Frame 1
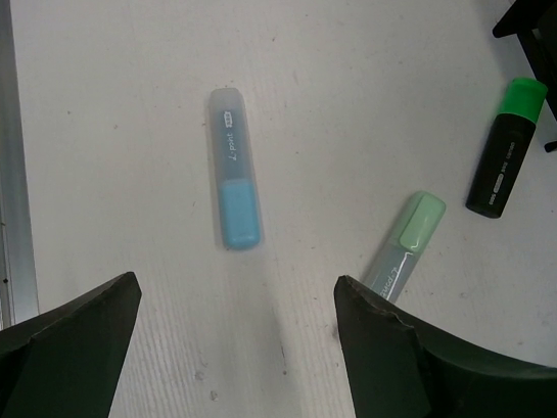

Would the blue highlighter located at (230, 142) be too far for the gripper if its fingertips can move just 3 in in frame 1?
Yes.
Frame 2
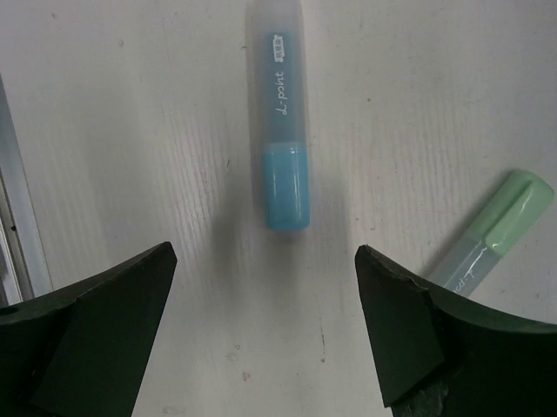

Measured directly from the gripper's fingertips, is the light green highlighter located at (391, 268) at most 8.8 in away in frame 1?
Yes.
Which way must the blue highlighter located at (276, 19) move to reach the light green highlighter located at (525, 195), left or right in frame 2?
Right.
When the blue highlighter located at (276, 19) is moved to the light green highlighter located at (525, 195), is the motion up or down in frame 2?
Down.
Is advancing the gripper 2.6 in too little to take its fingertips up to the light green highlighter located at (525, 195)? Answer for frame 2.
No.
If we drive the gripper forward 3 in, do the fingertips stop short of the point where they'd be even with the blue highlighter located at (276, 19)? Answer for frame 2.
Yes.
